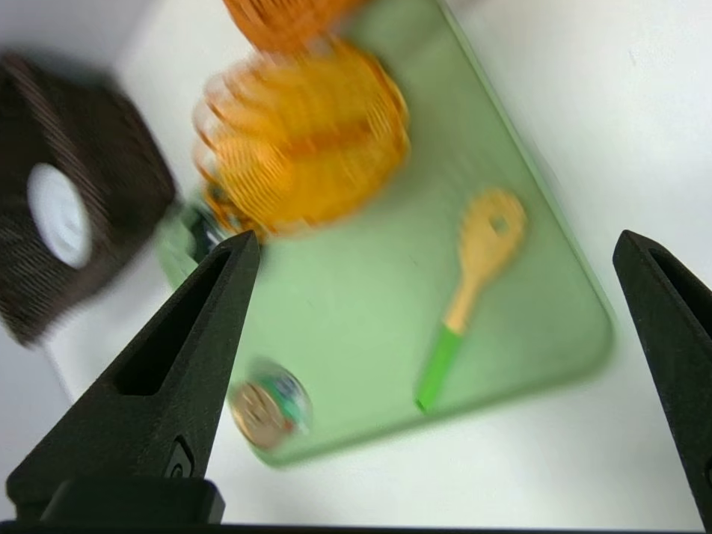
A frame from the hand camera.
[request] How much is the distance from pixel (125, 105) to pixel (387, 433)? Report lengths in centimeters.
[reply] 40.0 centimeters
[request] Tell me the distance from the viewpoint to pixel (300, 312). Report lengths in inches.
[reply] 16.6 inches
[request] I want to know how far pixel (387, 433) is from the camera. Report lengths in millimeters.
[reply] 389 millimeters
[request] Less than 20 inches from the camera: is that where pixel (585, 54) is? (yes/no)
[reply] yes
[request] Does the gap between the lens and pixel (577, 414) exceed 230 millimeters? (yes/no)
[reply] yes
